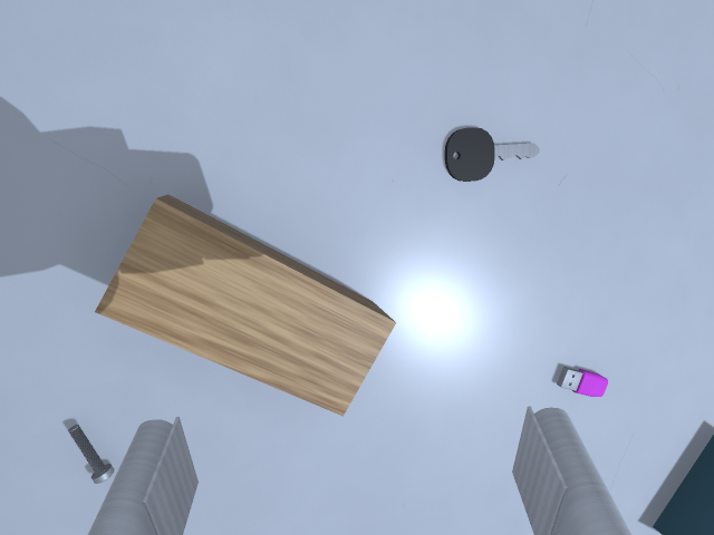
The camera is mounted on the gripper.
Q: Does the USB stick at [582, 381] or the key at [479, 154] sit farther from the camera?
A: the USB stick
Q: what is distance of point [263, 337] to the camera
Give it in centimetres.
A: 19.7cm
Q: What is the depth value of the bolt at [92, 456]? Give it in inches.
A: 8.6in
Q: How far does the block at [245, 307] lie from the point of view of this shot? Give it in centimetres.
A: 19.3cm
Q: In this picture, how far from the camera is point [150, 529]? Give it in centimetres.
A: 8.8cm
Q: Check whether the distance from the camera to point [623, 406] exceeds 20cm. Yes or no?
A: yes
